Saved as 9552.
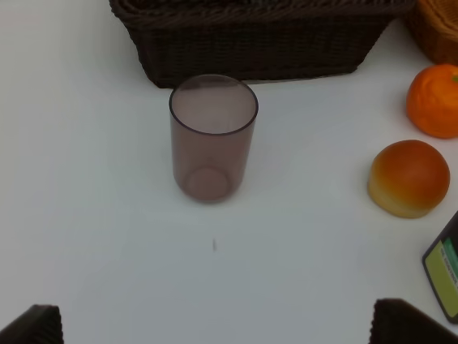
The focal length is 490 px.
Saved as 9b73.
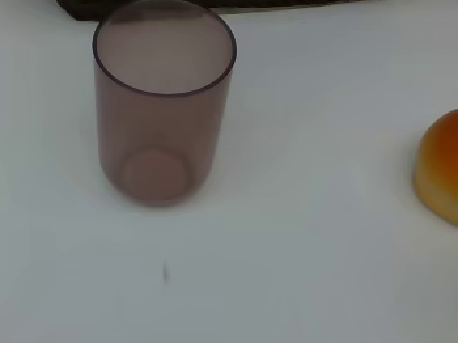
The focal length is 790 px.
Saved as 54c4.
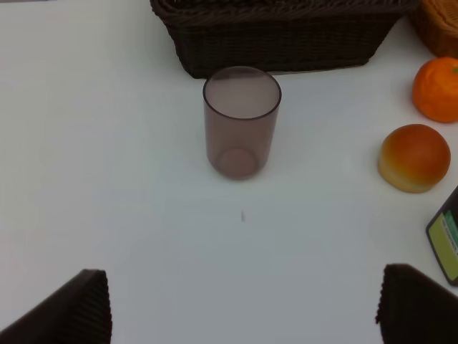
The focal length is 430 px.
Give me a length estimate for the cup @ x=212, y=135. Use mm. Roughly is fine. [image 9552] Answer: 108 mm
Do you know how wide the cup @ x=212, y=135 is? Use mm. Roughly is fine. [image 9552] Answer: 62 mm
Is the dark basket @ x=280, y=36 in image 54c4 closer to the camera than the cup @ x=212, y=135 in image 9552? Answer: no
